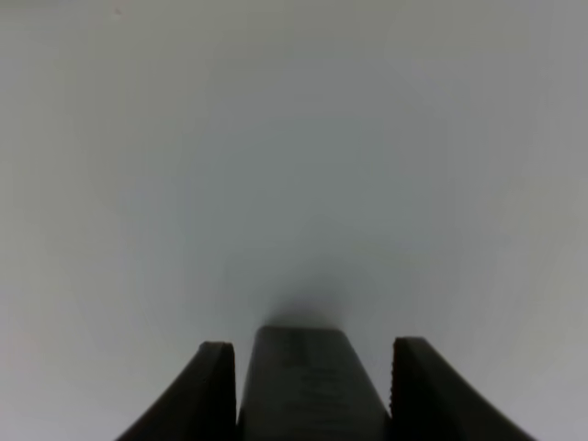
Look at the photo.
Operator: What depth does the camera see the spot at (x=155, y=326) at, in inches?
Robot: 7.6
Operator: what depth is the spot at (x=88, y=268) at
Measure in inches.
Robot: 7.6
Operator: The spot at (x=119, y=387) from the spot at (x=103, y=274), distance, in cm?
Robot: 3.9
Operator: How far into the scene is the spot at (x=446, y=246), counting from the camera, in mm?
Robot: 194
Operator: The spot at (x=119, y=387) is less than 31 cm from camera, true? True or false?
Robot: True
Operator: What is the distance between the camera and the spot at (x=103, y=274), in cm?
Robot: 19.4
